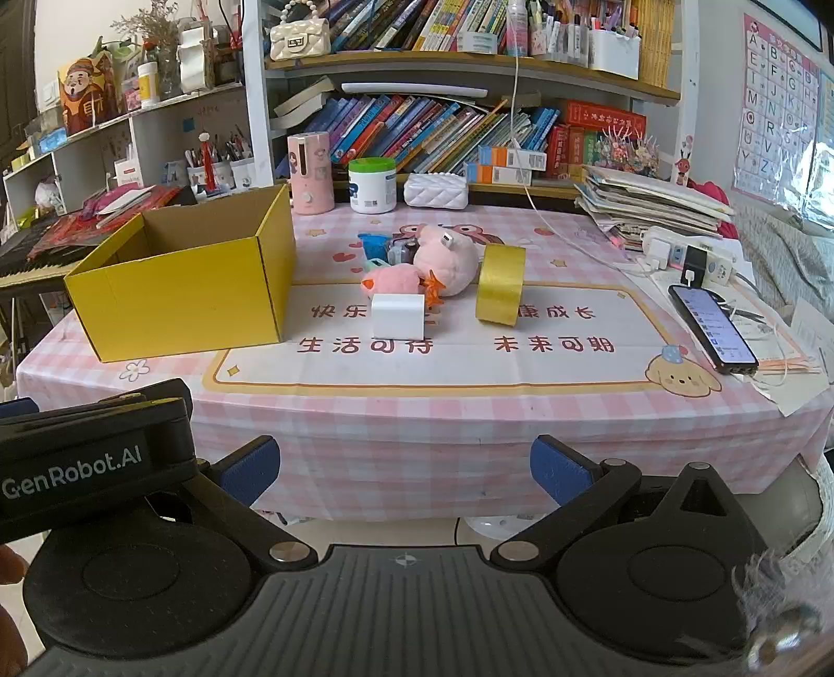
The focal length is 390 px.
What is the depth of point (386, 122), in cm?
76.6
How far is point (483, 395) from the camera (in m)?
0.331
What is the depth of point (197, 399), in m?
0.327
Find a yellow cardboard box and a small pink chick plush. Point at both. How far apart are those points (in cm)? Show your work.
Yellow cardboard box: at (195, 278), depth ≈ 33.1 cm
Small pink chick plush: at (401, 278), depth ≈ 40.4 cm
Gap in the image plane ≈ 19.6 cm
Depth gap = 40.4 − 33.1 = 7.3 cm
Straight-line distance = √(gap in the image plane² + depth gap²) = √(19.6² + 7.3²) = 20.9 cm
